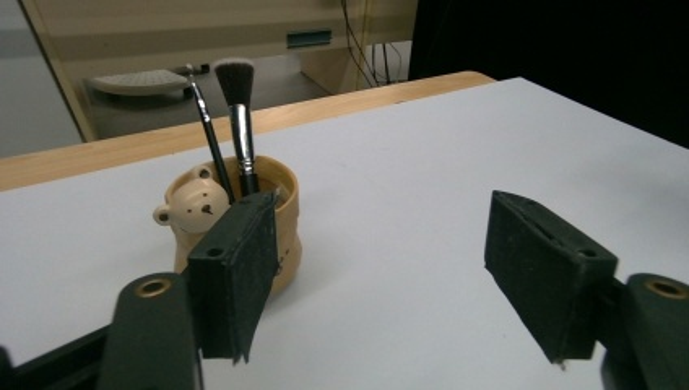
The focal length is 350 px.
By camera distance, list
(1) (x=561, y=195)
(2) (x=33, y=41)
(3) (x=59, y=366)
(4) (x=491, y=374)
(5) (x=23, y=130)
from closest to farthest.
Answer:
(3) (x=59, y=366)
(4) (x=491, y=374)
(1) (x=561, y=195)
(2) (x=33, y=41)
(5) (x=23, y=130)

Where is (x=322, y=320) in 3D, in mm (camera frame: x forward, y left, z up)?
(236, 15, -84)

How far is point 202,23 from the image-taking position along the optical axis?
4.134 feet

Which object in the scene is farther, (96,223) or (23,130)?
(23,130)

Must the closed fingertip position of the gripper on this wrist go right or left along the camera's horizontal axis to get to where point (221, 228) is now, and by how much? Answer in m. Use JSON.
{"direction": "left", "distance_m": 0.038}

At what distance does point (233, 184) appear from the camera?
24.0 cm

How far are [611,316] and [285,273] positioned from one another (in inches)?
7.77

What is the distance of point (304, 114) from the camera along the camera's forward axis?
50.3 cm

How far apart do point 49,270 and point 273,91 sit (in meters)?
1.79

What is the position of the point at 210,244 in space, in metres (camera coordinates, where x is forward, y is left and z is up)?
(0.074, 0.028, -0.010)

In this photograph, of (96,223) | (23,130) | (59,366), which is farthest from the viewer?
(23,130)

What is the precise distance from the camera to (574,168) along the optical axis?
1.355ft

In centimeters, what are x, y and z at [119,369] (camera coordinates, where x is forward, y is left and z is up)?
(4.9, 3.2, -2.5)

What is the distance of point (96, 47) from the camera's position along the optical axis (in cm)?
113.9

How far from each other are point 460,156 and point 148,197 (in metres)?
0.33

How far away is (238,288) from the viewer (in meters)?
0.07

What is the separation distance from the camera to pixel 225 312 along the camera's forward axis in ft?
0.23

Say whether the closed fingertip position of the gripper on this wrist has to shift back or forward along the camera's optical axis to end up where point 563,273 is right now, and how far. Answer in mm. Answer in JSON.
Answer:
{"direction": "back", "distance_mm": 42}

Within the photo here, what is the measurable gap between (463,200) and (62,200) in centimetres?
36.5

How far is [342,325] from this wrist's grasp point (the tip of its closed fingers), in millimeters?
146

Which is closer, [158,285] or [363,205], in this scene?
[158,285]

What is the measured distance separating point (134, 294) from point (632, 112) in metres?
1.35

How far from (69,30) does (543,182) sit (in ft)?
4.47

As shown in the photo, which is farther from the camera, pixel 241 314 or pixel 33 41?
pixel 33 41

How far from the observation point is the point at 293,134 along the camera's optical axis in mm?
420

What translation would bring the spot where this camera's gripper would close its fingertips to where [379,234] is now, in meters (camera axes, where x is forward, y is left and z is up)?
(0.189, -0.020, -0.026)

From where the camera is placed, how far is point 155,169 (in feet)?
1.13
